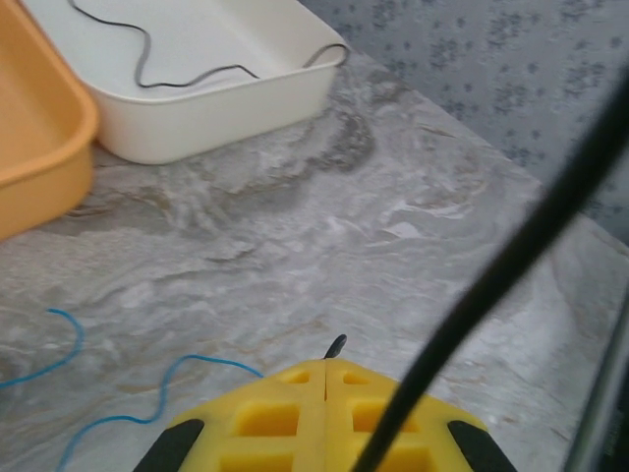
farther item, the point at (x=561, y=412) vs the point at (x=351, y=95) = point at (x=351, y=95)
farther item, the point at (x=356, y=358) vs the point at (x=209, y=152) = point at (x=209, y=152)
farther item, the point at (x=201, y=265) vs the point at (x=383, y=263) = point at (x=383, y=263)
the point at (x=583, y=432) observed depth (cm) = 29
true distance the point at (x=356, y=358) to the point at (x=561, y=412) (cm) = 17
